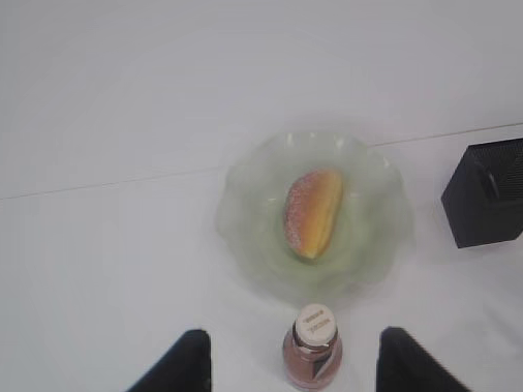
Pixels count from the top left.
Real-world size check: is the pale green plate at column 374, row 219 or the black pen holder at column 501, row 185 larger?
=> the pale green plate
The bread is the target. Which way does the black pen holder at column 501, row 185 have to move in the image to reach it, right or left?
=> left
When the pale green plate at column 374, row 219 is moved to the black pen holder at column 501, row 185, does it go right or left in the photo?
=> right
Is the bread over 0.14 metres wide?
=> no
